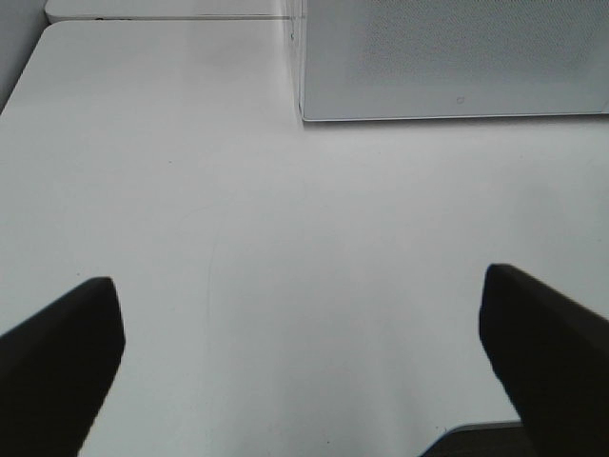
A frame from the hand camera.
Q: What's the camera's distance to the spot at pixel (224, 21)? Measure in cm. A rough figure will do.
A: 70 centimeters
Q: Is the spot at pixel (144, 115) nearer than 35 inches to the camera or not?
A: Yes
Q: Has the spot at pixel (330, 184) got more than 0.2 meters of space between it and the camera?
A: Yes
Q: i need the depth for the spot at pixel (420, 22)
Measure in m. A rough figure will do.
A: 0.45 meters
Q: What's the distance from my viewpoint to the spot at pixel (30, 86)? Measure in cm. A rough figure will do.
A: 59 centimeters
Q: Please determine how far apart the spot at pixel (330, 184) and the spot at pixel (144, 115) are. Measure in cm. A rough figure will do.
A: 24 centimeters
